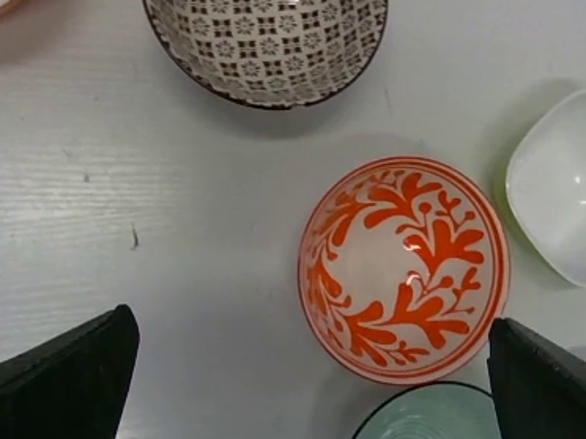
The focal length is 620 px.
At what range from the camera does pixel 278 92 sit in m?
0.313

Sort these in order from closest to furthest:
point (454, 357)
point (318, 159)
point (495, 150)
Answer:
point (454, 357), point (318, 159), point (495, 150)

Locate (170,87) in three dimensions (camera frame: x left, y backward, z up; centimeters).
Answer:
(6.5, -34.1, 7.1)

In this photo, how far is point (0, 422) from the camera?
3.63 inches

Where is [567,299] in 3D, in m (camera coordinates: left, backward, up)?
(-0.180, -0.389, -0.052)

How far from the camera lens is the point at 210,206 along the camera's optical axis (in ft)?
1.121

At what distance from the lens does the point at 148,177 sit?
0.336 meters

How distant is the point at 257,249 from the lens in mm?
346

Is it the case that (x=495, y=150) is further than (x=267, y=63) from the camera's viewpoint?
Yes

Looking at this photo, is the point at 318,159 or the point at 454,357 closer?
the point at 454,357

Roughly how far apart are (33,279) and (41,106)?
0.290 feet

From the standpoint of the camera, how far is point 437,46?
37.6 cm

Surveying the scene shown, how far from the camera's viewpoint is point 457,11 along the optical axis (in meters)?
0.381

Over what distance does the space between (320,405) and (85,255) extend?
0.153m

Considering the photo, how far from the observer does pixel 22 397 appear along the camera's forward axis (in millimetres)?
99

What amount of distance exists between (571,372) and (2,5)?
266mm

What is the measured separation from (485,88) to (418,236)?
0.110 meters

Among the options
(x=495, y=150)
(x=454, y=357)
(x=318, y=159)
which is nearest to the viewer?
(x=454, y=357)

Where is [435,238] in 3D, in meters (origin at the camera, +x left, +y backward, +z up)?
(-0.081, -0.345, -0.011)

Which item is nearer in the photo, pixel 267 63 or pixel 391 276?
pixel 267 63

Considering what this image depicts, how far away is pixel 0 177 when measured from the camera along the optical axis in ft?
1.050

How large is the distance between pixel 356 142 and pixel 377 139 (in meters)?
0.013

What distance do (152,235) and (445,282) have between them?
16.2cm
